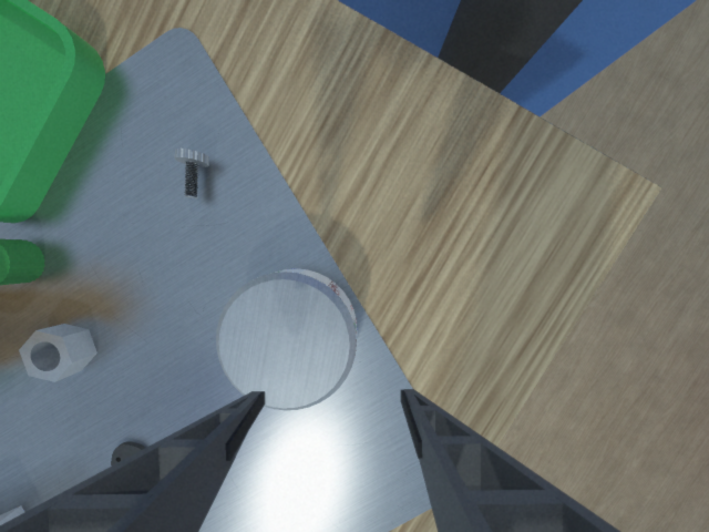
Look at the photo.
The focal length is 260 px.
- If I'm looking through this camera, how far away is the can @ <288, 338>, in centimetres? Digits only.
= 14.9
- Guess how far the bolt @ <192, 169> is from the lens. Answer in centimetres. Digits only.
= 16.7
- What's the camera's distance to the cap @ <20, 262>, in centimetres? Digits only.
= 17.2
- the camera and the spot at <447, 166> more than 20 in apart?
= no
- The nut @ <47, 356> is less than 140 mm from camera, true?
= no
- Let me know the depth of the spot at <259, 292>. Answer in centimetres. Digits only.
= 14.8
